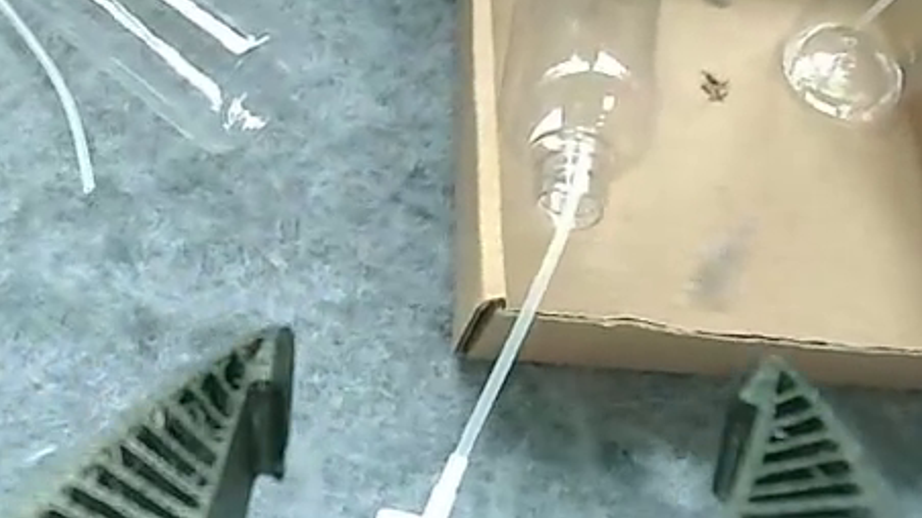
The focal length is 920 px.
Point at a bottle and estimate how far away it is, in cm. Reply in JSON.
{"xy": [580, 47], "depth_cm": 28.8}
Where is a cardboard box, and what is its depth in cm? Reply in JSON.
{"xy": [865, 227], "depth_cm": 27.3}
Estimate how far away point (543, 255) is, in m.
0.259
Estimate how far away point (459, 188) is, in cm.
25.7
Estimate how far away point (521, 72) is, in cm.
28.6
